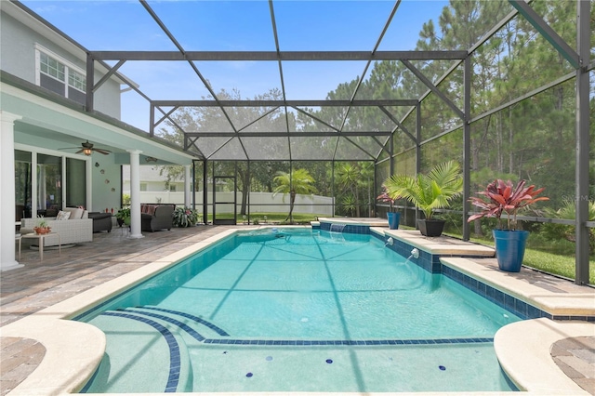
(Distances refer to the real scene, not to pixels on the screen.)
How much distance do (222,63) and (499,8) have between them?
5.50 m

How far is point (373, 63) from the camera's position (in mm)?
7277

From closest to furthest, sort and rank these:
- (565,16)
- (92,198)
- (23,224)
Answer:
(565,16)
(23,224)
(92,198)

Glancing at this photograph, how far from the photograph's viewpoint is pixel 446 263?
5129 mm

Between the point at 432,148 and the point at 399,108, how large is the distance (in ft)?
6.49

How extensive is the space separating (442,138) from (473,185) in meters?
1.75

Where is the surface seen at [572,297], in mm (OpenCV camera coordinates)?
(2835, 1031, 3160)

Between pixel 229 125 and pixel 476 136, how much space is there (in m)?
7.80

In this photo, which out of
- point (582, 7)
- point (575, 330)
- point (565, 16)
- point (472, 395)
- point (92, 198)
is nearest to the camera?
point (472, 395)

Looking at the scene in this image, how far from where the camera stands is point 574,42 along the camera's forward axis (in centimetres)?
444

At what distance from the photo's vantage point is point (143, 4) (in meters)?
4.79

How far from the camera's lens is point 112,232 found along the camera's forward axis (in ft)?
31.9

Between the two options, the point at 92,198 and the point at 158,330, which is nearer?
the point at 158,330

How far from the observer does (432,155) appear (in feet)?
28.6

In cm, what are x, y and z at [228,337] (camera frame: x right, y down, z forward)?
(-68, 137, 300)

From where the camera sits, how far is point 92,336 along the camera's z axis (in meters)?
2.47

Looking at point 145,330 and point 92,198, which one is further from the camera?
point 92,198

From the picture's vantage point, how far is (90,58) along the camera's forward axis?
251 inches

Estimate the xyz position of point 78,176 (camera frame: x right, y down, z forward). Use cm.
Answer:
(-738, -74, 1033)

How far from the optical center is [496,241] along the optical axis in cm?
443

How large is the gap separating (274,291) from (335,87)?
6045mm

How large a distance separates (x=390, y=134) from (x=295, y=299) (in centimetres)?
893

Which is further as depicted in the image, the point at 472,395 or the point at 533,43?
the point at 533,43
